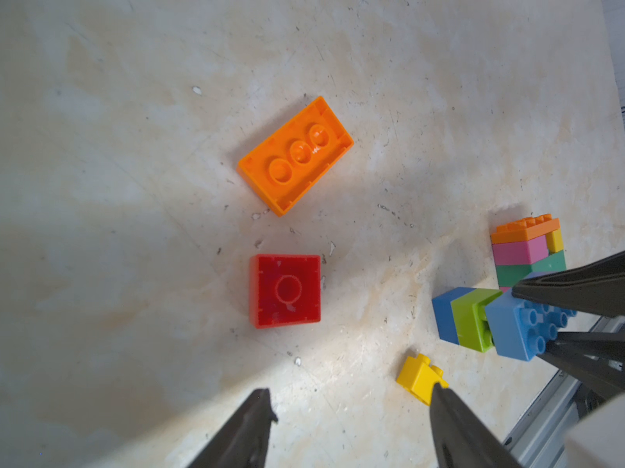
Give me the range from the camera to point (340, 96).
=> 17.3 centimeters.
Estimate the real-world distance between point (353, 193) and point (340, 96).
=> 6.0 centimeters.
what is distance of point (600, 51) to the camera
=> 37.9 centimeters.
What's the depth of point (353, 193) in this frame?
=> 17.0 centimeters.
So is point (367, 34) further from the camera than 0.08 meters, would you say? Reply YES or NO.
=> YES.
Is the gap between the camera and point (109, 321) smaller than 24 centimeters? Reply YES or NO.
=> YES.
